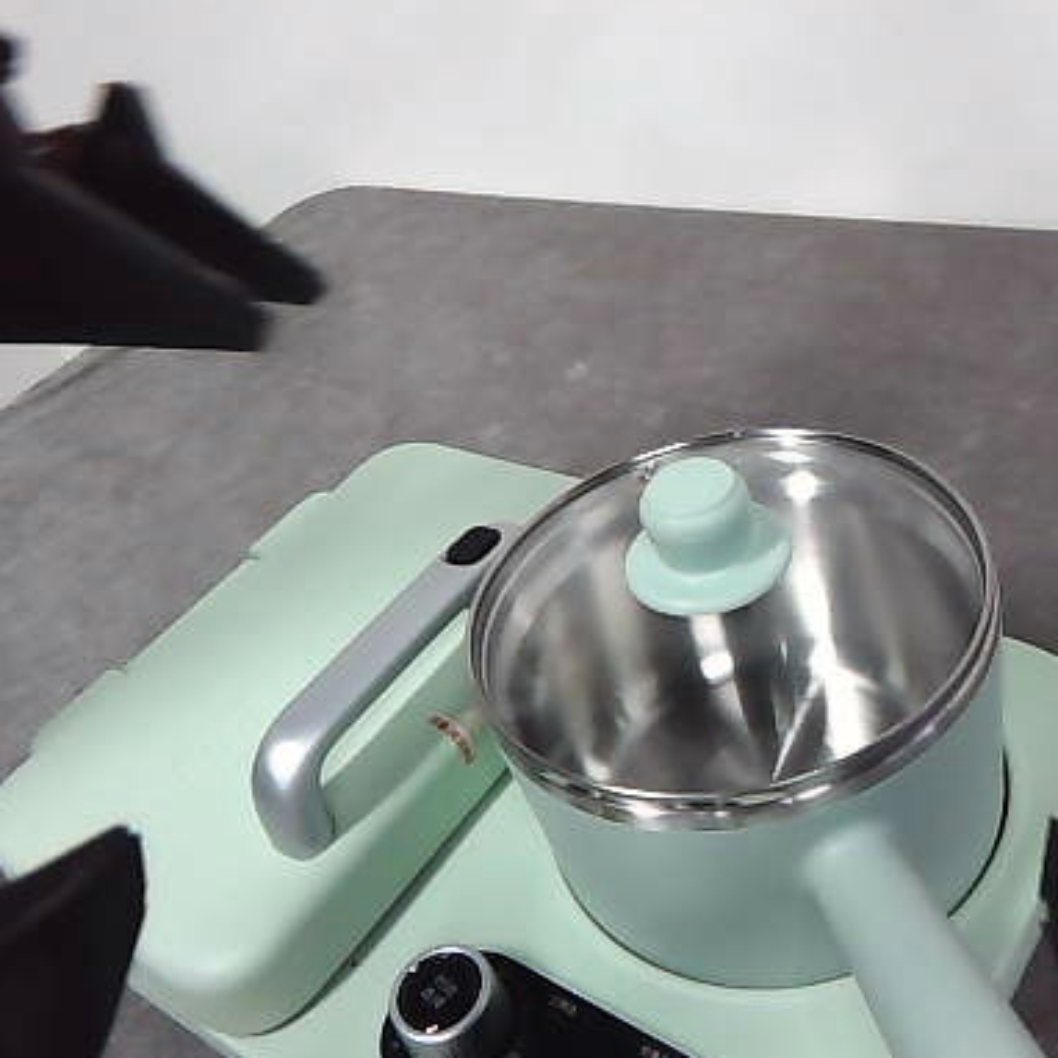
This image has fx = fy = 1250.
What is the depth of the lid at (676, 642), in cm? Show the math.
True size ≈ 15.3 cm
Edge pixels: (485, 695), (988, 558)
Size in pixels = √((988 − 485)² + (695 − 558)²) = 521 px
Distance from the camera = focal length × true size ÷ size in pixels = 1250 × 15.3 ÷ 521 = 36.7 cm
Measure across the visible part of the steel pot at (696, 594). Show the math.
True size ≈ 17.3 cm
Edge pixels: (653, 961), (896, 454)
Size in pixels = √((896 − 653)² + (961 − 454)²) = 562 px
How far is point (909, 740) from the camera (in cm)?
32.2
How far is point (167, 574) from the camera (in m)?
0.718
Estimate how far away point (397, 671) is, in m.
0.427
